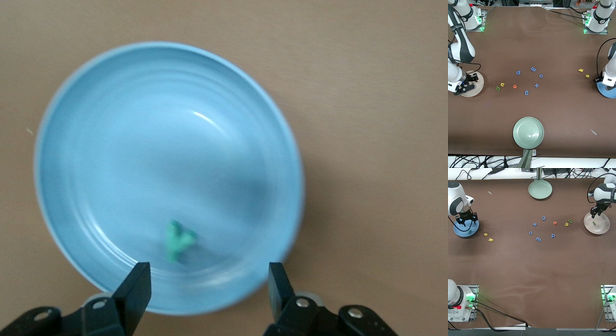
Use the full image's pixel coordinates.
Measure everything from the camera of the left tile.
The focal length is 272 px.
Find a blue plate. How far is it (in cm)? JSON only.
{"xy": [140, 126], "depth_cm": 20.7}
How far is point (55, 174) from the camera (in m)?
0.210
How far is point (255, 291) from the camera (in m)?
0.224
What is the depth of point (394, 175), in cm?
19.2
